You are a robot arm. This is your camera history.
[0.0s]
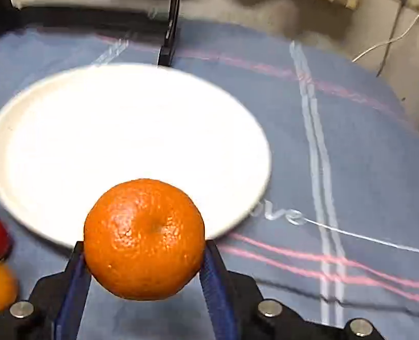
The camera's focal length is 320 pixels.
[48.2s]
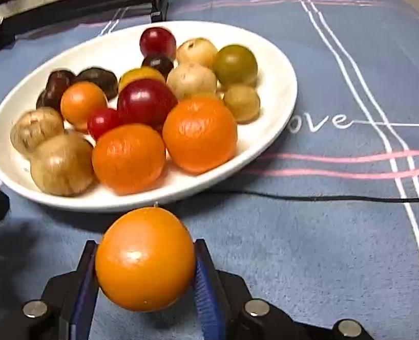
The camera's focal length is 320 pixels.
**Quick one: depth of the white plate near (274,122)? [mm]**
191 mm

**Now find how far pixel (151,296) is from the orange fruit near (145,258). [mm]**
13 mm

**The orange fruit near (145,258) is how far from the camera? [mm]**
96 mm

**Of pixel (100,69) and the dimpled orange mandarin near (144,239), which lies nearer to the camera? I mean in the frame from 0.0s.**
the dimpled orange mandarin near (144,239)

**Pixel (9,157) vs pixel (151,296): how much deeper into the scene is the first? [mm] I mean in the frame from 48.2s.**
106 mm

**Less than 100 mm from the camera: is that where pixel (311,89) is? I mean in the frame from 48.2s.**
no

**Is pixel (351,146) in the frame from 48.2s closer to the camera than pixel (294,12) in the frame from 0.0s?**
yes

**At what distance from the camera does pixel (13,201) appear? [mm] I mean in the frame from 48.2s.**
199 mm

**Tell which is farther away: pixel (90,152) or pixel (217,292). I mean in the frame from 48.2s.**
pixel (90,152)

